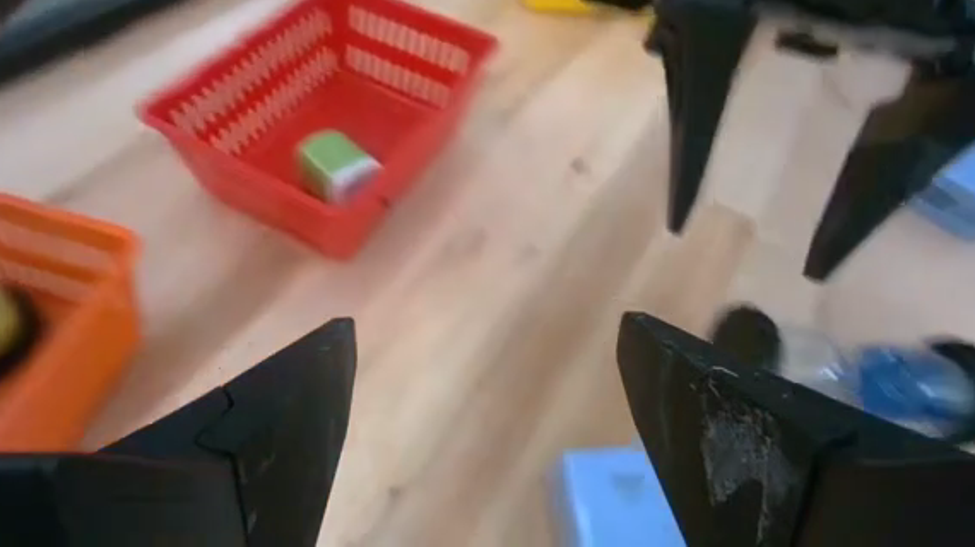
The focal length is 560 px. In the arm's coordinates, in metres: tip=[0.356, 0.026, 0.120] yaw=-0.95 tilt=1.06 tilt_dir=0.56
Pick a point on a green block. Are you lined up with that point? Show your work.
Green block: pixel (339, 168)
Going straight down, the gripper lands at: (436, 517)
Offset right in the picture ≈ -0.052 m
Offset up in the picture ≈ 0.145 m
Picture right, in the arm's axes = (cos(yaw), sin(yaw)) = (cos(-0.95), sin(-0.95)) = (0.582, -0.813)
Picture up, in the arm's axes = (-sin(yaw), cos(yaw)) = (0.813, 0.582)
Move = offset right · picture right + offset up · picture up = -0.052 · (0.582, -0.813) + 0.145 · (0.813, 0.582) = (0.088, 0.127) m
Target = tip + move = (0.356, 0.026) + (0.088, 0.127) = (0.444, 0.153) m
Length of the move = √(0.088² + 0.127²) = 0.155 m
Lined up (within 0.02 m)? 0.155 ≥ 0.02, so no
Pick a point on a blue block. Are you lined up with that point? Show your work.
Blue block: pixel (613, 503)
Going straight down, the gripper lands at: (436, 517)
Offset right in the picture ≈ 0.059 m
Offset up in the picture ≈ -0.002 m
Picture right, in the arm's axes = (cos(yaw), sin(yaw)) = (cos(-0.95), sin(-0.95)) = (0.582, -0.813)
Picture up, in the arm's axes = (-sin(yaw), cos(yaw)) = (0.813, 0.582)
Move = offset right · picture right + offset up · picture up = 0.059 · (0.582, -0.813) + (-0.002) · (0.813, 0.582) = (0.033, -0.049) m
Target = tip + move = (0.356, 0.026) + (0.033, -0.049) = (0.389, -0.023) m
Length of the move = √(0.033² + (-0.049)²) = 0.059 m
Lined up (within 0.02 m)? 0.059 ≥ 0.02, so no
